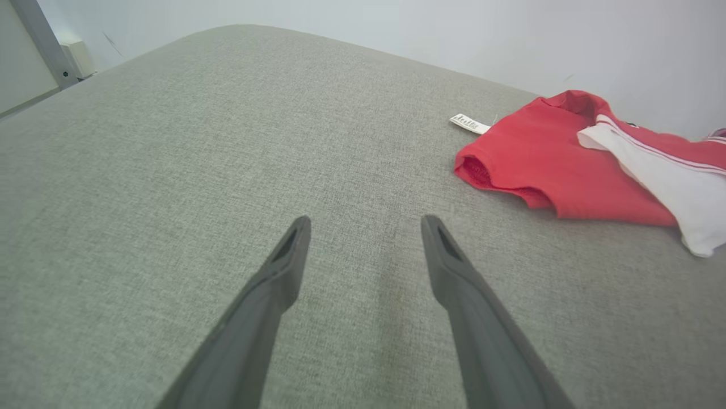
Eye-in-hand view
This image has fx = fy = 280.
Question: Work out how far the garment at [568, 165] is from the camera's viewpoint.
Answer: Around 21.2 cm

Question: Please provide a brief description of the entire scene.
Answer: A red and white piece of fabric, apparently a garment, lies crumpled on a grey textured surface at the right, with a white tag beside its edge. Two dark gripper fingers extend into view from the bottom, and they are not holding anything. A pale wall is visible behind the surface, and part of a grey-framed panel appears at the upper left.

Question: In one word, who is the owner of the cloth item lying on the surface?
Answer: Indeterminable

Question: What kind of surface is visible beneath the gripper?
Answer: A grey, textured, fabric-like surface.

